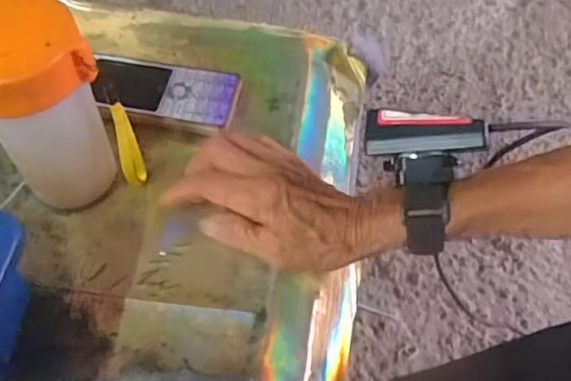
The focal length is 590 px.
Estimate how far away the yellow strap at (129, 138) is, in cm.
37.6
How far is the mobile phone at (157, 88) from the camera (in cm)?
44.4
